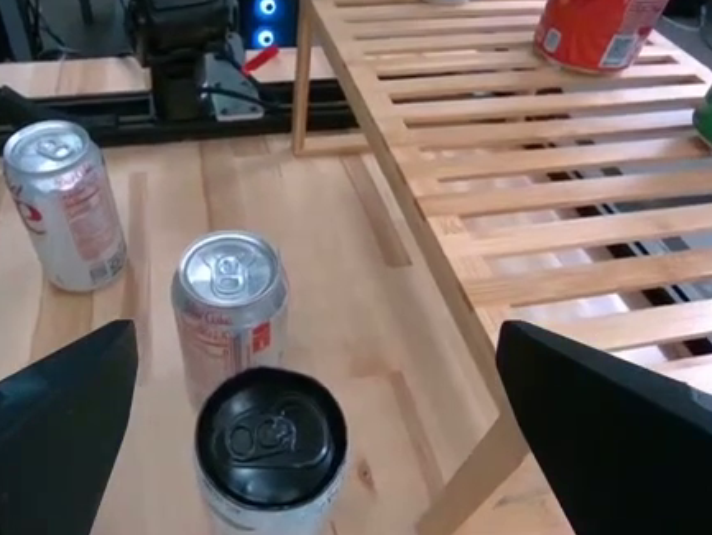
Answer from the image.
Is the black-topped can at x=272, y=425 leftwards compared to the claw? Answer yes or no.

yes

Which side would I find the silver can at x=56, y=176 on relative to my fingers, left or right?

left

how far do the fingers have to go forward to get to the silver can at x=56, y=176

24.2 cm

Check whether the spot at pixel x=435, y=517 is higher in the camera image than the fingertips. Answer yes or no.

no

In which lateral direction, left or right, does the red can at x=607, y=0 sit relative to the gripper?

right

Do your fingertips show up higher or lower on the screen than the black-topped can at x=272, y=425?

higher

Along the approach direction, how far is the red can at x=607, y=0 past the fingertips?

25.7 cm

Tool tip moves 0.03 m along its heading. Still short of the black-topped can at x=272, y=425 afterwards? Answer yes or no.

yes

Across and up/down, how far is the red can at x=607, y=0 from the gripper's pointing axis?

right: 18.4 cm; up: 8.8 cm

